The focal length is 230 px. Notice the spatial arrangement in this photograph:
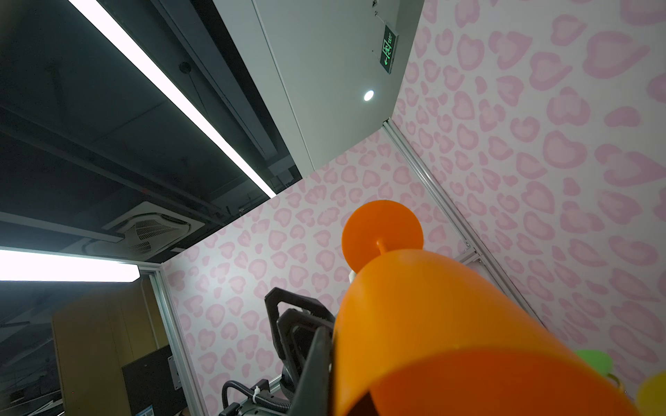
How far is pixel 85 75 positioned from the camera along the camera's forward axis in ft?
5.862

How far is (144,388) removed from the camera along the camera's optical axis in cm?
80.2

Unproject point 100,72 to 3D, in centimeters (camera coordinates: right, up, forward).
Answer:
(-180.3, 100.2, 181.6)

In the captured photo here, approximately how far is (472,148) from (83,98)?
2.789 metres

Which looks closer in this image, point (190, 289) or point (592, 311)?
point (592, 311)

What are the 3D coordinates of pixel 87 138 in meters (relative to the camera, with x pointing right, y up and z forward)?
(-2.229, 0.613, 2.129)

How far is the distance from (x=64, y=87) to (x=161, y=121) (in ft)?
2.245

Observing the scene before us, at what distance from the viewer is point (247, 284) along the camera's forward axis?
0.851m

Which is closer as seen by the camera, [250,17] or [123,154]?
[250,17]

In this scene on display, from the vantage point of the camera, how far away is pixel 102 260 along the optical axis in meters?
0.655

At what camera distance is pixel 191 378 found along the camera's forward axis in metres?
0.762

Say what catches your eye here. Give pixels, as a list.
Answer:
- wine glass (450, 323)

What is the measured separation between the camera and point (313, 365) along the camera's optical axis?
73 mm

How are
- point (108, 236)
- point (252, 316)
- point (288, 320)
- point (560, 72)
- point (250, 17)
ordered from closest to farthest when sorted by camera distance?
point (288, 320), point (560, 72), point (252, 316), point (250, 17), point (108, 236)

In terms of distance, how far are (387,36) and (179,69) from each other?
1.806 meters

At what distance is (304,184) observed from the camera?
0.936 meters

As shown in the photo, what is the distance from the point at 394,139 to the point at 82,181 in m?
2.705

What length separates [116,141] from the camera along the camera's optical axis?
2302 mm
